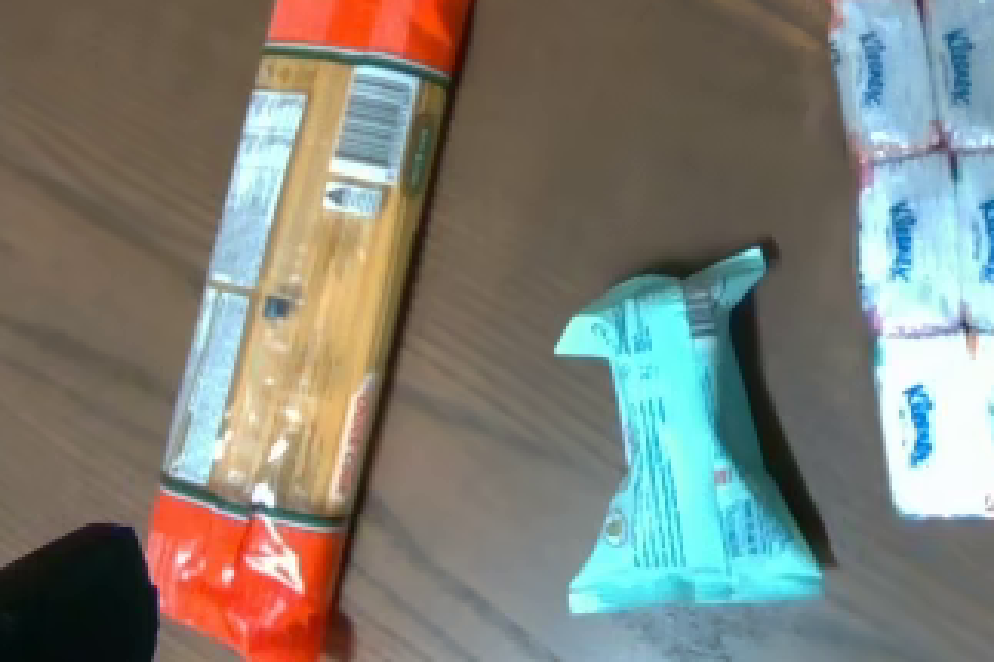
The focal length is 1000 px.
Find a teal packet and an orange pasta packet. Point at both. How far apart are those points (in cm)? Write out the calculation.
Teal packet: at (703, 543), depth ≈ 33.4 cm
Orange pasta packet: at (361, 50), depth ≈ 39.6 cm
Offset across the image ≈ 21.8 cm
Depth offset = 39.6 - 33.4 = 6.2 cm
Distance = √(offset across the image² + depth offset²) = √(21.8² + 6.2²) = 22.7 cm
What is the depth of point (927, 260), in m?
0.292
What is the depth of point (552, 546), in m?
0.383
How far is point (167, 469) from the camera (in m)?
0.392
